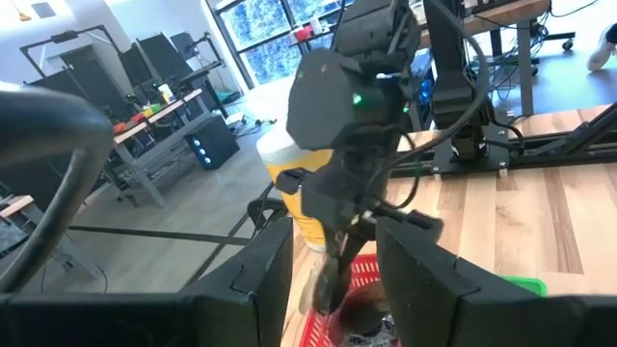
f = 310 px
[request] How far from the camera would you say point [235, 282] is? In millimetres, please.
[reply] 61 millimetres.
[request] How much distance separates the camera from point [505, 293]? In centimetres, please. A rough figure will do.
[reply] About 6 centimetres from the camera.
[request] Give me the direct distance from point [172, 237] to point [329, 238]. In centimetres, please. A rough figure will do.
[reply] About 269 centimetres apart.
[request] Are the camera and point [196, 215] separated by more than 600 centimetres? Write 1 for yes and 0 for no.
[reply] 0
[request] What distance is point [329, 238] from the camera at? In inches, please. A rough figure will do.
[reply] Around 14 inches.
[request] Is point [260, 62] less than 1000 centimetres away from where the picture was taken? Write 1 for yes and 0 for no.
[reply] 1
